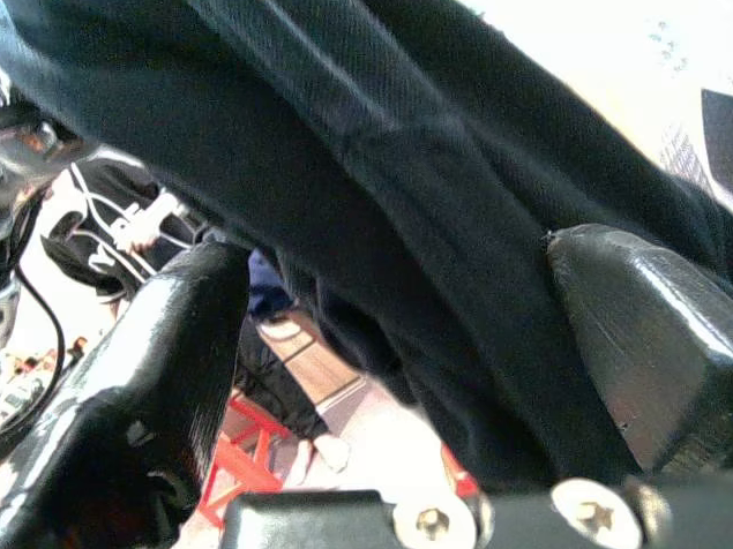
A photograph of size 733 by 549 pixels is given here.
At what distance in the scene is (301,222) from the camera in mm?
88

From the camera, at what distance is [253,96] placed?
0.08 m

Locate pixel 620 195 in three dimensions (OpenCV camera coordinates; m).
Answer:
(0.062, -0.019, 0.114)

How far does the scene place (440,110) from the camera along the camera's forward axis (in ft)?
0.29

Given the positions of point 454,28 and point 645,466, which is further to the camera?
point 454,28

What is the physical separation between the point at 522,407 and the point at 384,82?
0.07 metres

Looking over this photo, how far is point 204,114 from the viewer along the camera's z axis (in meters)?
0.08

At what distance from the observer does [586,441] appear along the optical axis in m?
0.09

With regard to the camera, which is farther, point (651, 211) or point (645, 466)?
point (651, 211)

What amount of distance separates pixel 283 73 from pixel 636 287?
65mm

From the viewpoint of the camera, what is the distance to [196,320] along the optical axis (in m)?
0.07

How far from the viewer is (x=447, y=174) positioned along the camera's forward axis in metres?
0.08

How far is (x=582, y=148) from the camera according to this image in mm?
112

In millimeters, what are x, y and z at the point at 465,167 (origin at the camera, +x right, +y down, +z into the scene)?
(19, -20, 87)

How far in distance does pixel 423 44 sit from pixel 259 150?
45mm

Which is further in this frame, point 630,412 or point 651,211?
point 651,211

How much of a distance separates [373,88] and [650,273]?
53mm

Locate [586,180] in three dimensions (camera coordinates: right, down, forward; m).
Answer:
(0.053, -0.023, 0.112)

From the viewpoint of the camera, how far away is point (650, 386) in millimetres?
69

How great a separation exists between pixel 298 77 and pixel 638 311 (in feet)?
0.21

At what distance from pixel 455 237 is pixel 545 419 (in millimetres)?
42
